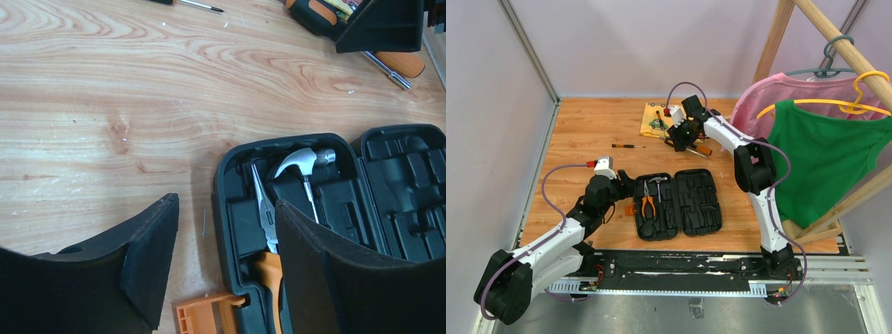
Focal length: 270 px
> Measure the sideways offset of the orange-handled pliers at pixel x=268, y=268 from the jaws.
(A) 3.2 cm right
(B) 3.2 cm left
(A)
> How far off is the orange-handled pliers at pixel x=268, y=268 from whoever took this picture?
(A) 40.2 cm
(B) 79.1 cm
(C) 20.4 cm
(C)
